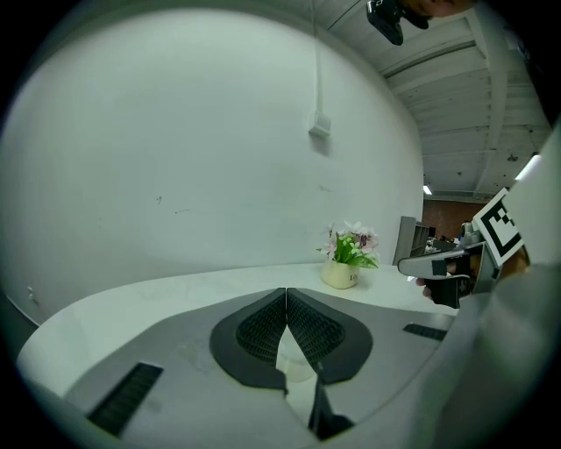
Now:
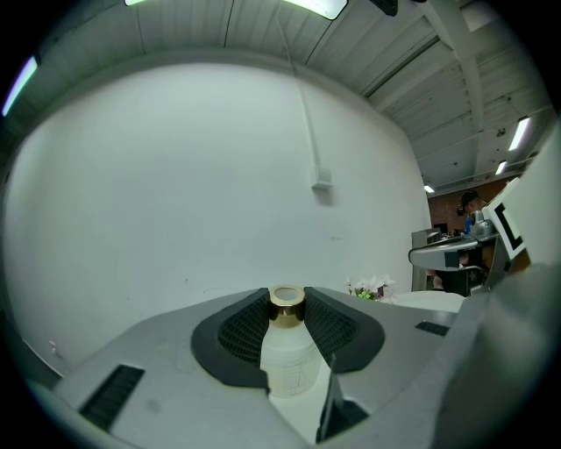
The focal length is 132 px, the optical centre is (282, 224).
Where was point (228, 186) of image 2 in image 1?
[222, 111]
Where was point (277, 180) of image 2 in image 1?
[274, 115]
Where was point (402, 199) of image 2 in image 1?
[399, 180]
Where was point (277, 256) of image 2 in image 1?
[260, 188]
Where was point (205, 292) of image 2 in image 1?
[177, 213]
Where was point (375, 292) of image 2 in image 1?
[357, 237]
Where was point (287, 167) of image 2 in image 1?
[286, 107]
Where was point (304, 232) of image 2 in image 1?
[292, 172]
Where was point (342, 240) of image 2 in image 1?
[331, 193]
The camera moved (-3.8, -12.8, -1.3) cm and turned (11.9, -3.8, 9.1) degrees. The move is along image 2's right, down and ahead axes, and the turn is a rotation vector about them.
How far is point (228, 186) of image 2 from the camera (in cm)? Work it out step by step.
In image 1: (222, 111)
Lens distortion: too large to triangulate
Depth by eye ~ 41.8 cm
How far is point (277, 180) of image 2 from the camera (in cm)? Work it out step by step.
In image 1: (274, 115)
Lens distortion: too large to triangulate
Depth by eye ~ 48.4 cm
